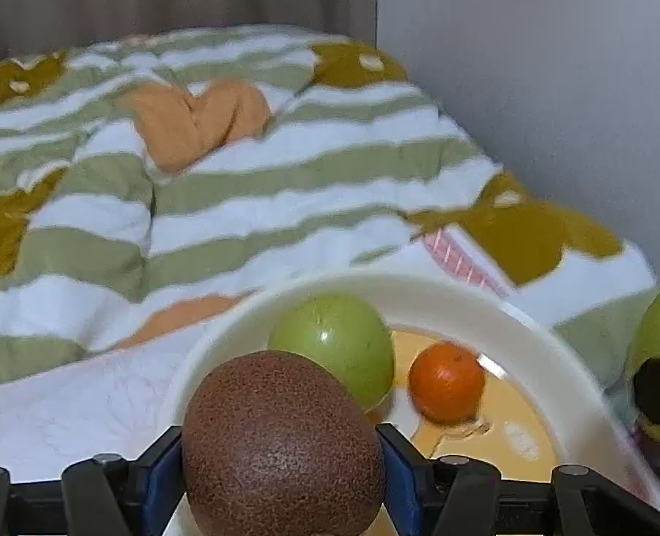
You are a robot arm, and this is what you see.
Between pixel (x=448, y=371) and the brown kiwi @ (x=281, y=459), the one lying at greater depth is pixel (x=448, y=371).
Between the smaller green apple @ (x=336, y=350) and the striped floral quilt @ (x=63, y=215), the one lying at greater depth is the striped floral quilt.
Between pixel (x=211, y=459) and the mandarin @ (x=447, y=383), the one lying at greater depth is the mandarin @ (x=447, y=383).
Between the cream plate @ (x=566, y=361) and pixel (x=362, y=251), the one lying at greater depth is pixel (x=362, y=251).
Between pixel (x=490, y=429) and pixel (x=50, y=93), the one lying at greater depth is pixel (x=50, y=93).
